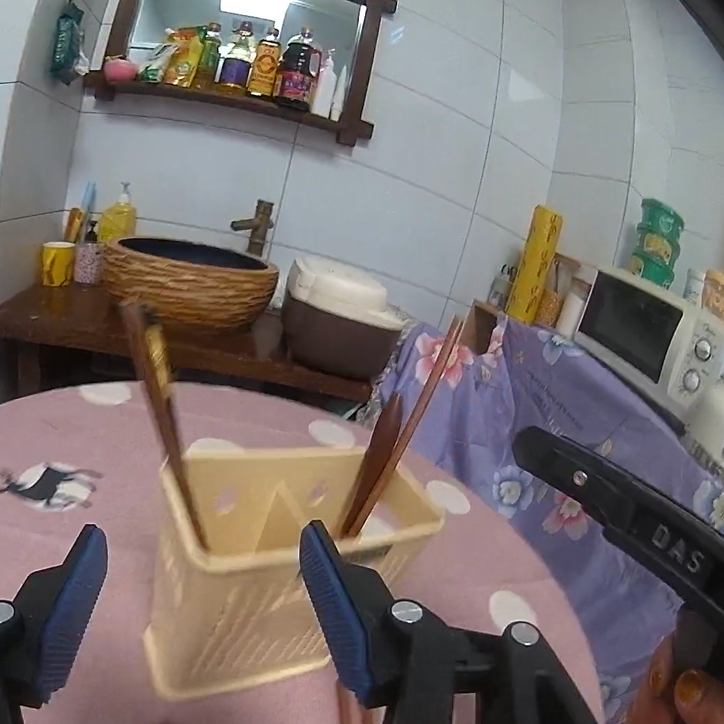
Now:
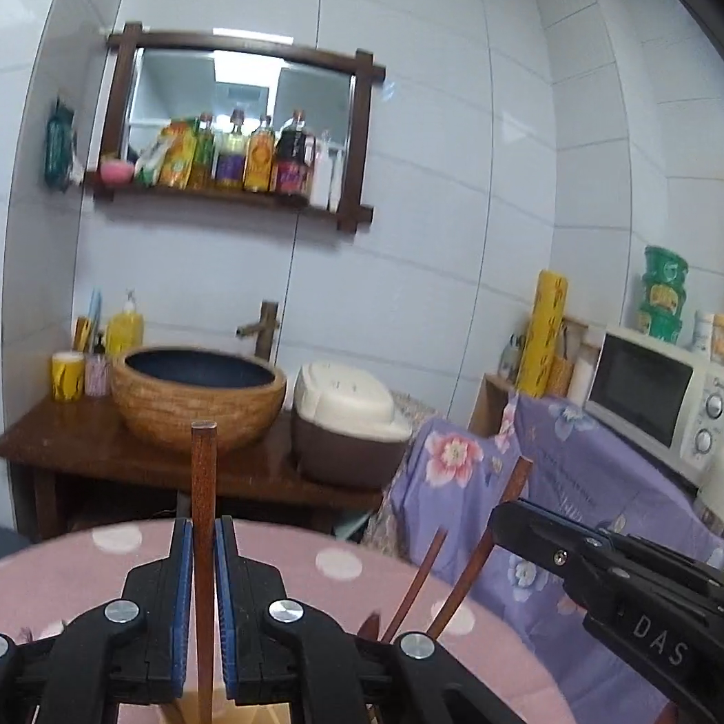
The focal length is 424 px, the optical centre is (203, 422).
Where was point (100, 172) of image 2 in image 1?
[104, 70]
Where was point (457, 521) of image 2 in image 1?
[446, 416]
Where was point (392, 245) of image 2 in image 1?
[390, 162]
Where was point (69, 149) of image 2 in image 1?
[76, 45]
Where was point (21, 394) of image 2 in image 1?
[9, 279]
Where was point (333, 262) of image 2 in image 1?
[330, 171]
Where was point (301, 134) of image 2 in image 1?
[307, 47]
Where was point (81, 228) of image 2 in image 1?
[80, 125]
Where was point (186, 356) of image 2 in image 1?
[178, 247]
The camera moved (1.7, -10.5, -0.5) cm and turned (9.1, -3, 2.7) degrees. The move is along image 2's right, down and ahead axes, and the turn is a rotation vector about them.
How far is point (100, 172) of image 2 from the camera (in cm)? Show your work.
In image 1: (104, 70)
Lens distortion: too large to triangulate
Depth by eye ~ 92.1 cm
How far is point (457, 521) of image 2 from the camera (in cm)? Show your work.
In image 1: (446, 416)
Lens distortion: too large to triangulate
Depth by eye ~ 72.5 cm
